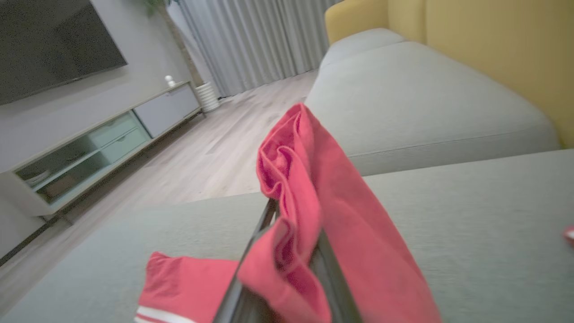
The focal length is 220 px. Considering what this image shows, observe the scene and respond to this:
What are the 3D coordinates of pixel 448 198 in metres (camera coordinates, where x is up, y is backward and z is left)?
(-0.022, -0.245, -0.182)

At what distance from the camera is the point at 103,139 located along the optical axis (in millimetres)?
1761

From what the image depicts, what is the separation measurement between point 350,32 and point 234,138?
1.634 metres

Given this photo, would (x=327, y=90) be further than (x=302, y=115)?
Yes

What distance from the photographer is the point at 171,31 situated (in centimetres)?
277.9

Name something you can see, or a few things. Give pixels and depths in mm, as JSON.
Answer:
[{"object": "low cabinet", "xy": [103, 143], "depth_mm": 1758}, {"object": "television", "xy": [49, 40], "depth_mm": 1664}]

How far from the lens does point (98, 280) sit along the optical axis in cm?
32.4

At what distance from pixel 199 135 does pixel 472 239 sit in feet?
8.096

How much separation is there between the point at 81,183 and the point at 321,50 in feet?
10.441

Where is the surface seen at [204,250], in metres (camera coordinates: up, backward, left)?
(-0.097, -0.298, 0.113)

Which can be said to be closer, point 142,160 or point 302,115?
point 302,115

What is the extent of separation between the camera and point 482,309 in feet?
0.491

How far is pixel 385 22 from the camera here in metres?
2.071

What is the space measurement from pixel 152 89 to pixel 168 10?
4.010 feet

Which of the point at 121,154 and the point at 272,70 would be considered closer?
the point at 121,154

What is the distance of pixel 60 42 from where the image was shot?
174.1 cm

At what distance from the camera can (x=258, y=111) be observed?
2.334 m

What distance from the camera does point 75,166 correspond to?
1644 mm
